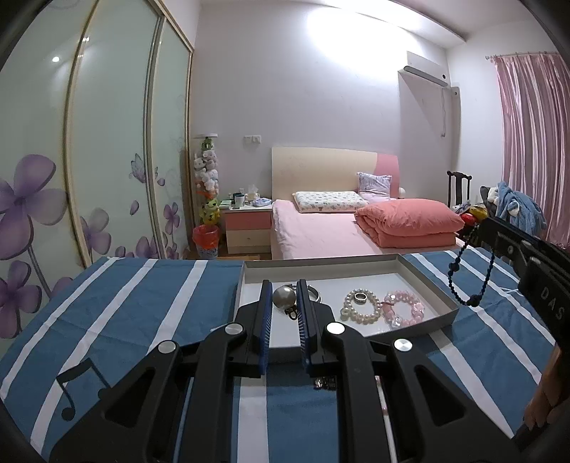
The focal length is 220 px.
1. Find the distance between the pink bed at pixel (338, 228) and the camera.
Approximately 157.2 centimeters.
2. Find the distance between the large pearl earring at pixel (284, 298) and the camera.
Approximately 12.1 centimeters.
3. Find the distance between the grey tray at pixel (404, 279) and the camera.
Approximately 39.1 centimeters.
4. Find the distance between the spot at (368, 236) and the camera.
Approximately 144.0 centimeters.
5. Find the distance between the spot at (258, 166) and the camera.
Approximately 221.7 centimeters.
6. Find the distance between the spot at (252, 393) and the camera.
Approximately 18.4 centimeters.
